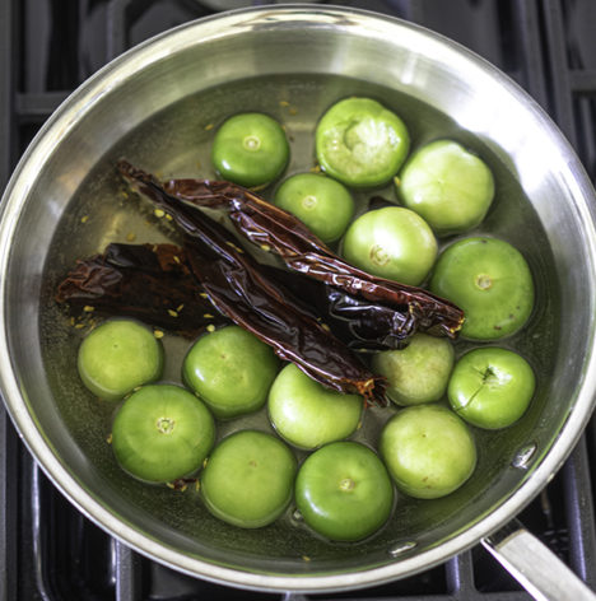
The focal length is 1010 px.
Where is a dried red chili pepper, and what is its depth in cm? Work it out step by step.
Position in the image: (312, 254)
Edge pixels: (121, 162), (457, 330)
Apparent span = √((457 - 121)² + (330 - 162)²) = 376 px
True span ≈ 18.5 cm
Depth = focal length × true span / apparent span = 1010 × 18.5 / 376 = 49.7 cm
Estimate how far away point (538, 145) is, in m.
0.51
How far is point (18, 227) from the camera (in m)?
0.48
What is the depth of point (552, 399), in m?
0.49
